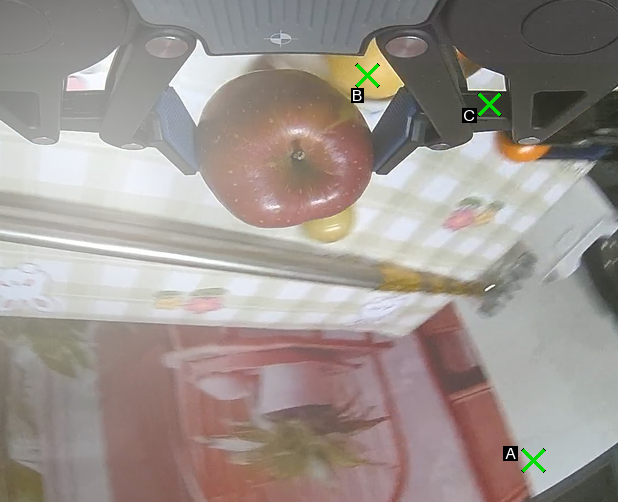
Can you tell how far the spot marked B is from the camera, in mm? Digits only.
209
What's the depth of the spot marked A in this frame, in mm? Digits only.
1080
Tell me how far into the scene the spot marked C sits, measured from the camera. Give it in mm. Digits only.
83
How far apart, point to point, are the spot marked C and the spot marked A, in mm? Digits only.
1425
